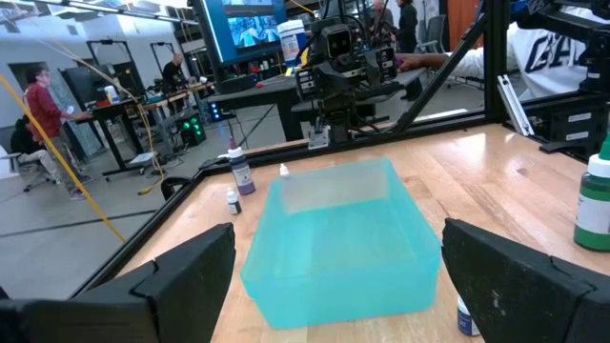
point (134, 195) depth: 300 centimeters
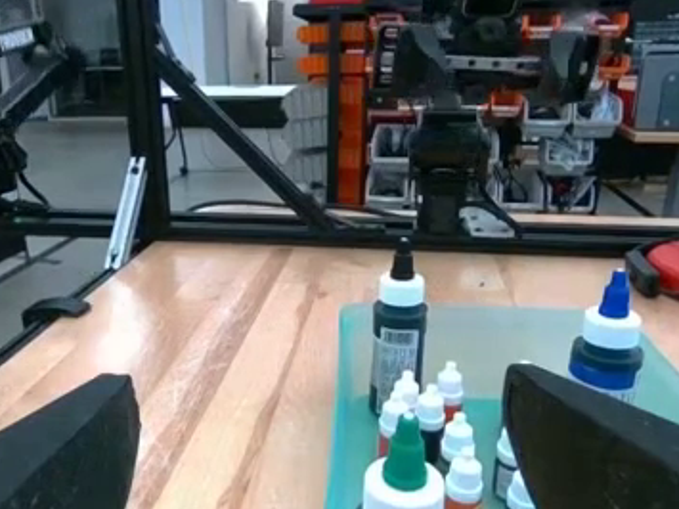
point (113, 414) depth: 8 centimeters
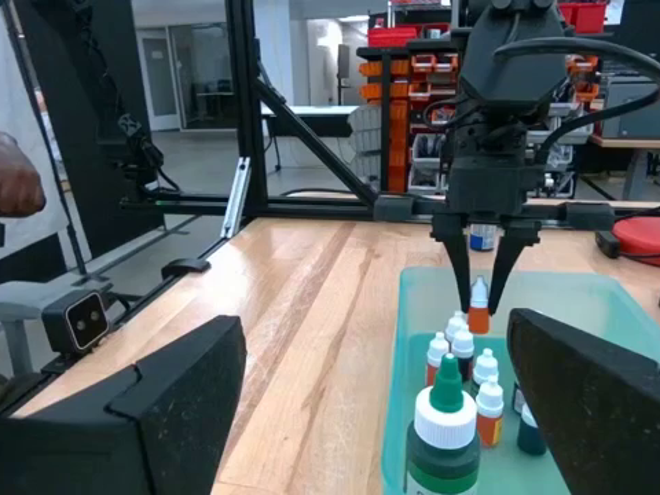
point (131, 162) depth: 74 centimeters
